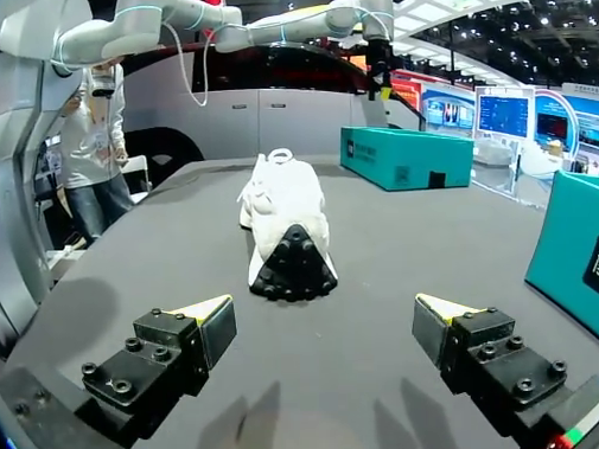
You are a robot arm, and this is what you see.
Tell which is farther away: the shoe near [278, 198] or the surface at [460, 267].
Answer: the surface at [460, 267]
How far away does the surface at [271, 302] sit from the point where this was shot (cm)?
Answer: about 23.8 cm
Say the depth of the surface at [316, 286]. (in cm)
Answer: about 23.7 cm
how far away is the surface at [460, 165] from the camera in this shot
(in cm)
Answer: about 58.2 cm
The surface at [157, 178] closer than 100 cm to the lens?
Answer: no
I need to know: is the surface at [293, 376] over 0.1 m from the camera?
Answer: yes
